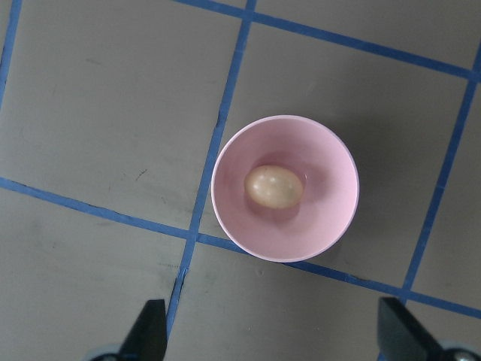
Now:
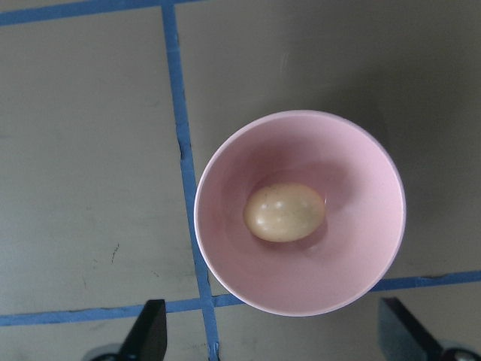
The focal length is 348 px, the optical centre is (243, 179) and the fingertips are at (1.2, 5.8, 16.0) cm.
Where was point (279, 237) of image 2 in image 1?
[264, 201]
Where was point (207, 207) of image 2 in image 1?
[224, 165]
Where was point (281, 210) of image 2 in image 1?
[273, 183]
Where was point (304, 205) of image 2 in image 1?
[289, 186]
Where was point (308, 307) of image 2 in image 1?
[266, 254]
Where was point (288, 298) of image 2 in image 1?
[255, 244]
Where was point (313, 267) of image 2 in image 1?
[278, 235]
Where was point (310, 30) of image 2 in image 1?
[334, 73]
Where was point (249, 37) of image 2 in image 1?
[293, 62]
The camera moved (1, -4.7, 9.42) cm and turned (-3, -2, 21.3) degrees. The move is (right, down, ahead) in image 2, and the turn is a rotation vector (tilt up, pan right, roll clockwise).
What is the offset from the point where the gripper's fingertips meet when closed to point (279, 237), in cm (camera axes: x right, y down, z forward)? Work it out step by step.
Match in image 1: (264, 201)
Lens distortion: small
Corrected for the turn = (264, 201) rotated by (3, 2, -21.3) degrees = (279, 172)
Disparity in y = 172 - 237 = -65 px
Pixels from centre = 172 - 179 = -7 px
Depth = (focal length * move down - pixels from centre * move ahead) / disparity = (348 * (-4.7) - (-7) * 9.42) / (-65) = (-1635.6 - (-65.94)) / (-65) = -1569.66 / (-65) = 24.1 cm
Right of the camera = (x - centre x) * depth / focal length = (279 - 243) * 24.1 / 348 = 2.5 cm
Down from the camera = (y - centre y) * depth / focal length = (237 - 179) * 24.1 / 348 = 4.0 cm
Offset = (right, down, depth) - fingertips = (2.5, 4.0, 24.1) - (1.2, 5.8, 16.0) = (1.3, -1.8, 8.1) cm
Would closing now pinch that exact spot? no
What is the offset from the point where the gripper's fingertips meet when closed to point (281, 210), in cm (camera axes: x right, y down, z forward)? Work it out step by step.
Match in image 1: (273, 183)
Lens distortion: small
Corrected for the turn = (273, 183) rotated by (3, 2, -21.3) degrees = (281, 152)
Disparity in y = 152 - 210 = -58 px
Pixels from centre = 152 - 179 = -27 px
Depth = (focal length * move down - pixels from centre * move ahead) / disparity = (348 * (-4.7) - (-27) * 9.42) / (-58) = (-1635.6 - (-254.34)) / (-58) = -1381.26 / (-58) = 23.8 cm
Right of the camera = (x - centre x) * depth / focal length = (281 - 243) * 23.8 / 348 = 2.6 cm
Down from the camera = (y - centre y) * depth / focal length = (210 - 179) * 23.8 / 348 = 2.1 cm
Offset = (right, down, depth) - fingertips = (2.6, 2.1, 23.8) - (1.2, 5.8, 16.0) = (1.4, -3.7, 7.8) cm
Would closing now pinch that exact spot? no
